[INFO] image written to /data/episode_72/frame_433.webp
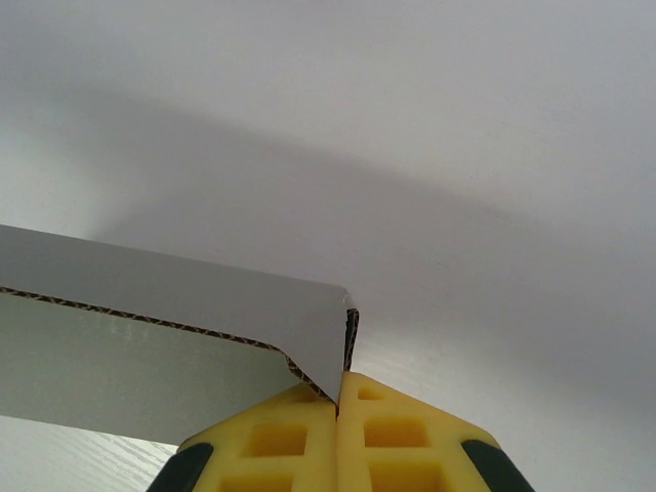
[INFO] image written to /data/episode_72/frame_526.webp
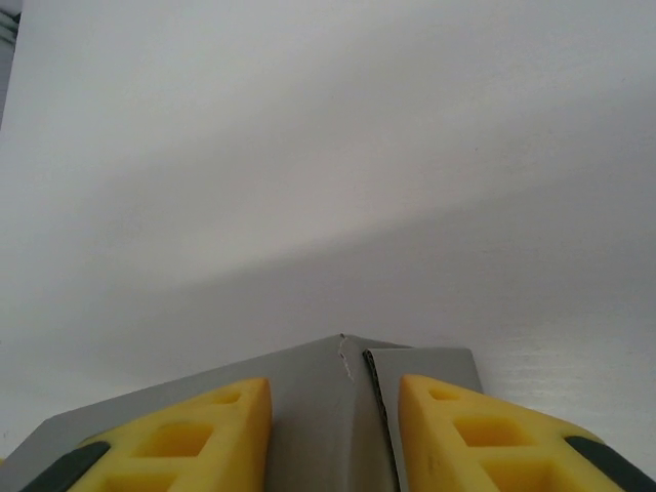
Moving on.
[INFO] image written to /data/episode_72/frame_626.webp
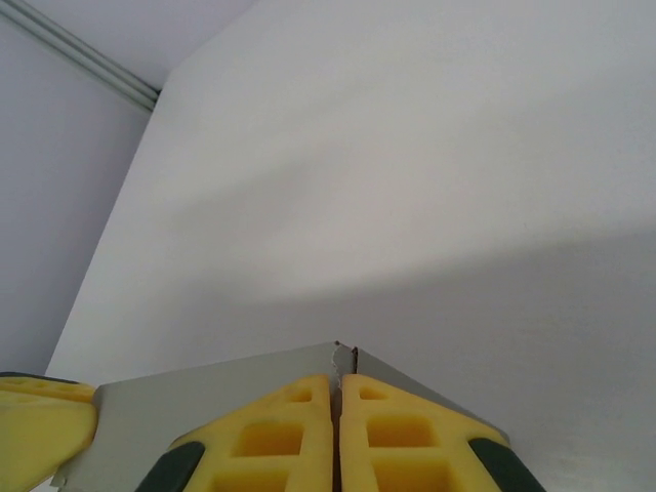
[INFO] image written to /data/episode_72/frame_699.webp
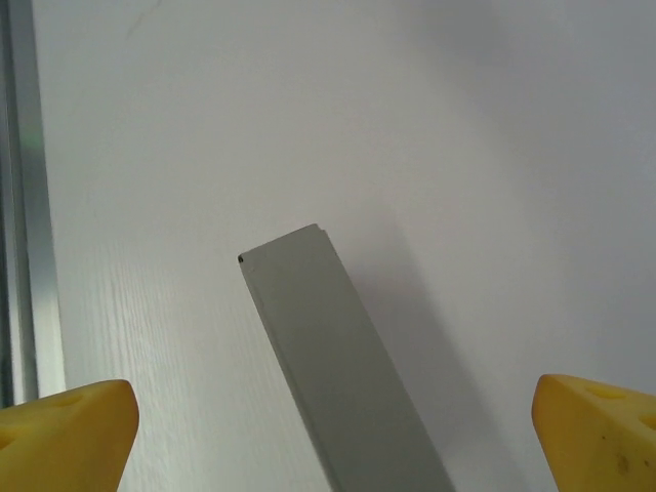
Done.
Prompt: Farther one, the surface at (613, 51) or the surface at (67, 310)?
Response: the surface at (613, 51)

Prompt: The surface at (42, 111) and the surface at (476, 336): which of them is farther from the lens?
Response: the surface at (42, 111)

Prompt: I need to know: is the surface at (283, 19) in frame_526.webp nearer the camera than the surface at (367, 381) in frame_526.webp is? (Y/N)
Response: N

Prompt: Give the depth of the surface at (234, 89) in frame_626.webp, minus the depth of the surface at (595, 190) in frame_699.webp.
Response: 17.4 cm

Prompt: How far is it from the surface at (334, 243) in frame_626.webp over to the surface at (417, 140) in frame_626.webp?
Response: roughly 8.5 cm

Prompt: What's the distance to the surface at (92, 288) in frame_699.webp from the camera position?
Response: roughly 28.3 cm

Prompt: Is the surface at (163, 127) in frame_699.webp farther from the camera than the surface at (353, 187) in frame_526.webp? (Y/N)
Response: Y

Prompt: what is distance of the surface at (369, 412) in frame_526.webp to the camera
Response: roughly 9.4 cm

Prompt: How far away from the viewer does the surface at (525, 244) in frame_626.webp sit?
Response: roughly 18.5 cm

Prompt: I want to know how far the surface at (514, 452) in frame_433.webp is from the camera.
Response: roughly 19.3 cm

